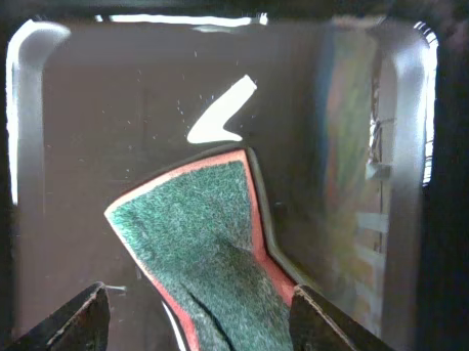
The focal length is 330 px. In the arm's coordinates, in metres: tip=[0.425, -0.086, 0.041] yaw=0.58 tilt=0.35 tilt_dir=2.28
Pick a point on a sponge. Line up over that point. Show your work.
Sponge: pixel (200, 221)
Where the gripper would land: (200, 275)
Error right in the image ≈ 0.000 m
Error up in the image ≈ 0.019 m
Image right, in the arm's axes = (cos(yaw), sin(yaw)) = (cos(0.58), sin(0.58)) = (0.836, 0.548)
Image up, in the arm's axes = (-sin(yaw), cos(yaw)) = (-0.548, 0.836)
Move = error right * image right + error up * image up = 0.000 * (0.836, 0.548) + 0.019 * (-0.548, 0.836) = (-0.010, 0.016) m
New position = tip + move = (0.425, -0.086) + (-0.010, 0.016) = (0.415, -0.070) m
Length of the move = sqrt((-0.010)^2 + 0.016^2) = 0.019 m
Already lined up (within 0.02 m)? 0.019 < 0.02, so yes
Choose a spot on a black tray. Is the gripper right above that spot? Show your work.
Black tray: pixel (109, 122)
Where the gripper would land: (200, 275)
Error right in the image ≈ -0.039 m
Error up in the image ≈ 0.057 m
Image right, in the arm's axes = (cos(yaw), sin(yaw)) = (cos(0.58), sin(0.58)) = (0.836, 0.548)
Image up, in the arm's axes = (-sin(yaw), cos(yaw)) = (-0.548, 0.836)
Move = error right * image right + error up * image up = -0.039 * (0.836, 0.548) + 0.057 * (-0.548, 0.836) = (-0.064, 0.026) m
New position = tip + move = (0.425, -0.086) + (-0.064, 0.026) = (0.361, -0.060) m
Length of the move = sqrt((-0.064)^2 + 0.026^2) = 0.069 m
Lined up (within 0.02 m)? 0.069 >= 0.02, so no
